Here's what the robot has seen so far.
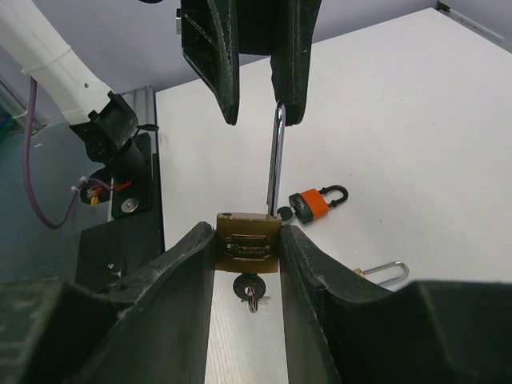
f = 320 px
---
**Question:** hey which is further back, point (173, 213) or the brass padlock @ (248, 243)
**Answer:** point (173, 213)

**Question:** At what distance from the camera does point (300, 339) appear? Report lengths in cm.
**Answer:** 8.9 cm

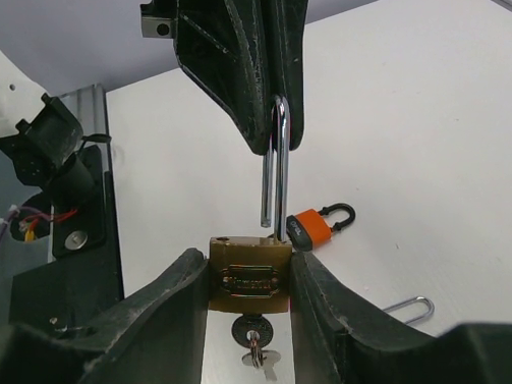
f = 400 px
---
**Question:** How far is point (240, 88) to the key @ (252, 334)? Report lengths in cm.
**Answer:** 9.7 cm

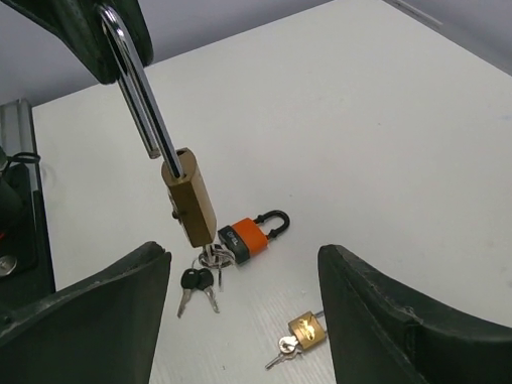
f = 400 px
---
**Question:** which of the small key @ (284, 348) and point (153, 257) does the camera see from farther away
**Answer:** the small key @ (284, 348)

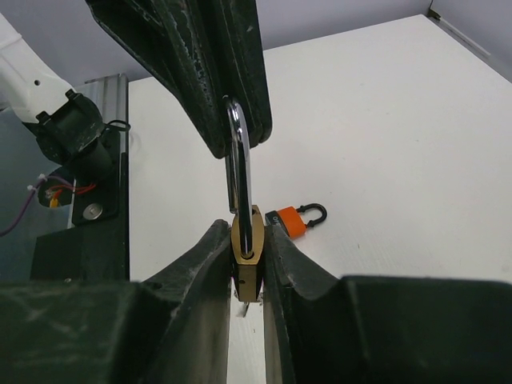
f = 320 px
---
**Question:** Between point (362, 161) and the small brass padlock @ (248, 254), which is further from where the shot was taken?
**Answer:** point (362, 161)

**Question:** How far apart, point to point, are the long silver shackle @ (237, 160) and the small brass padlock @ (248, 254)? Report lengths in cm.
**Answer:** 3.7 cm

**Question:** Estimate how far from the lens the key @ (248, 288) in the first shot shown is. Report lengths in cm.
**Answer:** 14.9 cm

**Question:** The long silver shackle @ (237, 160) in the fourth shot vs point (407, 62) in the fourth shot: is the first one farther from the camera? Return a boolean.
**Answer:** false

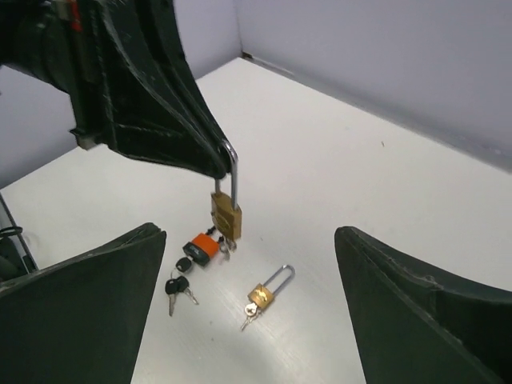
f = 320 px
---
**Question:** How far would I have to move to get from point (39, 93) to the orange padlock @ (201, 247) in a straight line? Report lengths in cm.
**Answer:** 50.2 cm

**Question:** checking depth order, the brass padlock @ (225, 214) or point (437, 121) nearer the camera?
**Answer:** the brass padlock @ (225, 214)

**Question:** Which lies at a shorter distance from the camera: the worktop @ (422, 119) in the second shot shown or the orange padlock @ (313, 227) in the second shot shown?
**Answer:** the orange padlock

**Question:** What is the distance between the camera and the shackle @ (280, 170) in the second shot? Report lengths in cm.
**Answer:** 15.5 cm

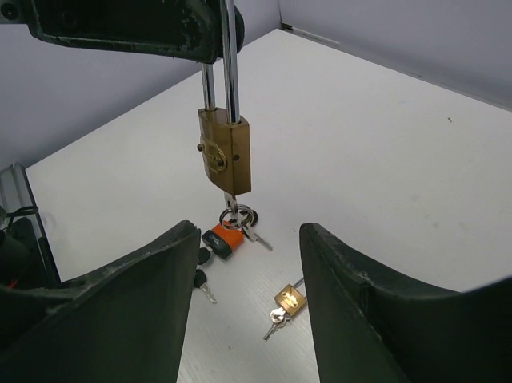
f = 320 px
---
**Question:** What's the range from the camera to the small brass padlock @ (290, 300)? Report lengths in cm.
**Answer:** 36.1 cm

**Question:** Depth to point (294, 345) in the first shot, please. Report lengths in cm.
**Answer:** 10.2 cm

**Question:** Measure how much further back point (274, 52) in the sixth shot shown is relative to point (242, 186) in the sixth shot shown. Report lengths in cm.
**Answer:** 64.3 cm

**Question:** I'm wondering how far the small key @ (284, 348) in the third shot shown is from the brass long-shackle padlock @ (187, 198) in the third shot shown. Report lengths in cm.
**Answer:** 28.8 cm

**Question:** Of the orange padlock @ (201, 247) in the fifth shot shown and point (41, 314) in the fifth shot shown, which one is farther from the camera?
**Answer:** the orange padlock @ (201, 247) in the fifth shot shown

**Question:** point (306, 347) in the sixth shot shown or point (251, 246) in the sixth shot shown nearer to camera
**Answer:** point (306, 347) in the sixth shot shown

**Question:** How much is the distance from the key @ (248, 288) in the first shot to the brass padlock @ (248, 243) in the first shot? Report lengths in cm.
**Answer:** 2.3 cm

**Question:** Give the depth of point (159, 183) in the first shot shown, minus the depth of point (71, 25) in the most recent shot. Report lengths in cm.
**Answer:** 43.7 cm

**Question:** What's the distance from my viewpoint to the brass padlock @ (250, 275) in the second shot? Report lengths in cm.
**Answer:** 14.3 cm

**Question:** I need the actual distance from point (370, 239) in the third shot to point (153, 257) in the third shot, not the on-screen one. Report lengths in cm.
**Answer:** 36.0 cm

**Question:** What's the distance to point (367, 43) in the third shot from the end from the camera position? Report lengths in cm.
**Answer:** 68.3 cm

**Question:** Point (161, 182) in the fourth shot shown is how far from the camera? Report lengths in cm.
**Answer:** 51.2 cm

